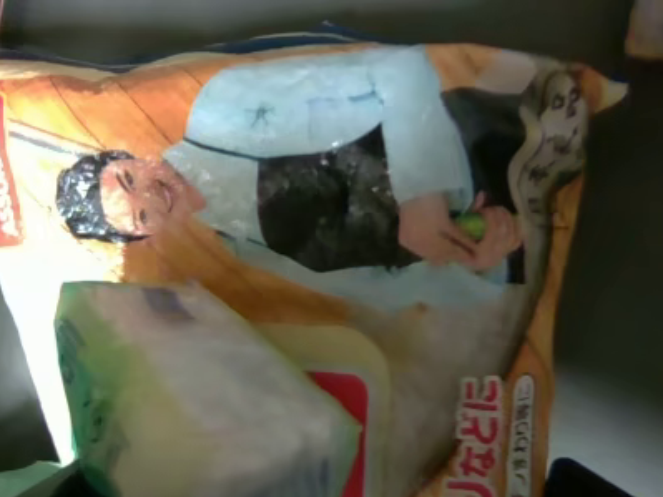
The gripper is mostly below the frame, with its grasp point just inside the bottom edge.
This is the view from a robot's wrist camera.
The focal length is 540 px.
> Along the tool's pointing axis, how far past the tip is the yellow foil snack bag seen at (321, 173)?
1.7 centimetres in the pointing direction.
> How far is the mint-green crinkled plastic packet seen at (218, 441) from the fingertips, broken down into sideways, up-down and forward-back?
1.2 centimetres left, 2.5 centimetres up and 1.6 centimetres back in the gripper frame.
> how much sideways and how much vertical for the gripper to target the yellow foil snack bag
0.1 centimetres right and 5.2 centimetres up.
